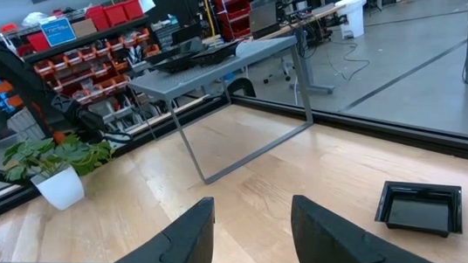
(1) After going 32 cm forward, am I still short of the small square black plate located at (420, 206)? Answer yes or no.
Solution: No
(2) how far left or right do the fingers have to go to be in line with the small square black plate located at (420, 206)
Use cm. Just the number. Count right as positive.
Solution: +17.7
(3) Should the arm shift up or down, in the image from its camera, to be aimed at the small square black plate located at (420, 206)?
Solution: down
